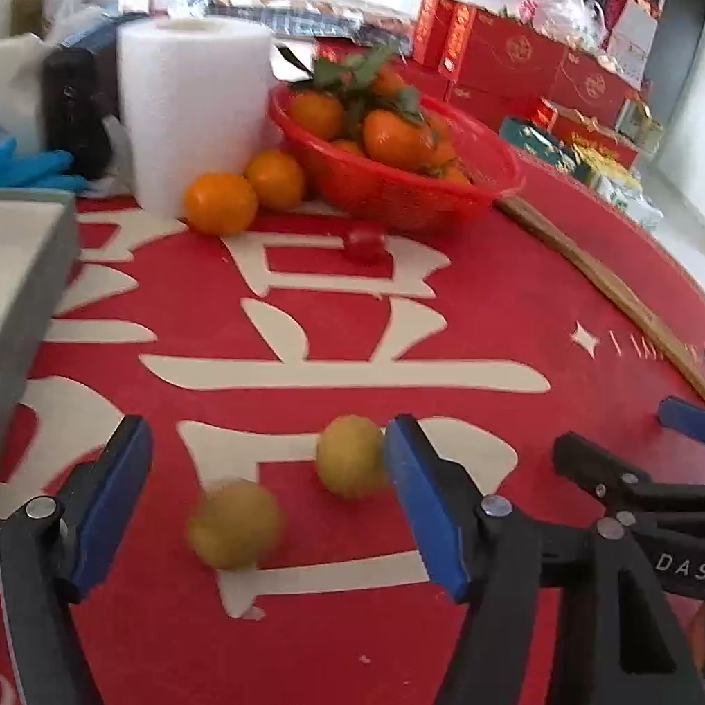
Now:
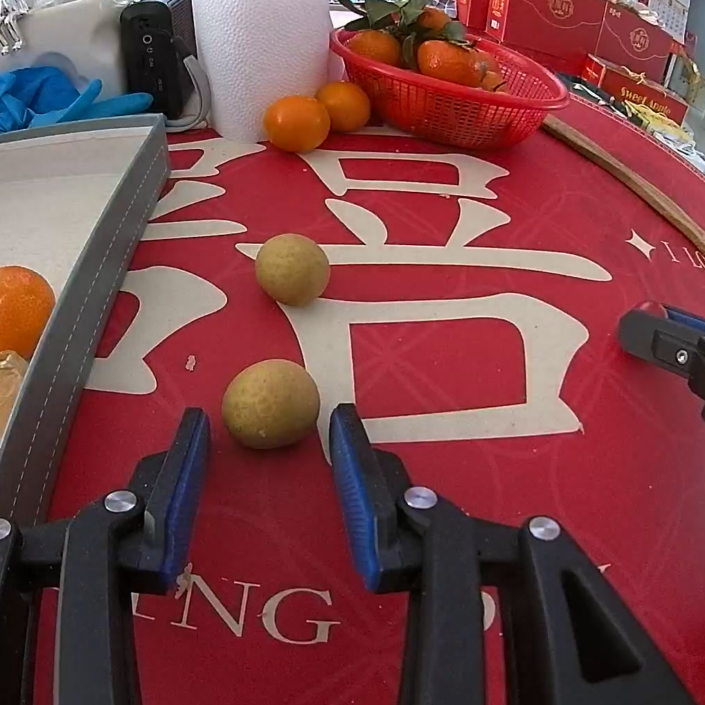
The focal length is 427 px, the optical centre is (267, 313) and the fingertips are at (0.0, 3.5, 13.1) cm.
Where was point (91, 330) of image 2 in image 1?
out of view
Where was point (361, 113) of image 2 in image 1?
[295, 191]
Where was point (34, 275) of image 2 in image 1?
out of view
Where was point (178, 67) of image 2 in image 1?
[98, 127]
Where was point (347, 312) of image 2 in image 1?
[255, 448]
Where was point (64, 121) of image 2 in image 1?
out of view
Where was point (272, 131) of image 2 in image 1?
[192, 212]
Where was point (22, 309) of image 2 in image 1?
out of view
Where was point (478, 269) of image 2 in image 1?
[404, 390]
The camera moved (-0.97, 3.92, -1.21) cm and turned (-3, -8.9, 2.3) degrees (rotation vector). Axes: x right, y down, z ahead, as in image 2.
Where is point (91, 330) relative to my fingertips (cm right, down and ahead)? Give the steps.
In image 1: out of view, so can't triangulate
Depth: about 14.0 cm
Right of the camera: about -6.1 cm
Down from the camera: about 0.6 cm
From the fingertips = (right, down, depth) - fingertips = (-6.1, 0.6, 14.0) - (0.0, 3.5, 13.1) = (-6.1, -2.9, 0.9) cm
Between the fingers? no
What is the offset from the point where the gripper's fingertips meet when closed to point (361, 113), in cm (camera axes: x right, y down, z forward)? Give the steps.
In image 1: (295, 191)
Lens distortion: too large to triangulate
Depth: about 22.7 cm
Right of the camera: about 5.6 cm
Down from the camera: about -11.7 cm
From the fingertips = (right, down, depth) - fingertips = (5.6, -11.7, 22.7) - (0.0, 3.5, 13.1) = (5.6, -15.2, 9.6) cm
Between the fingers? no
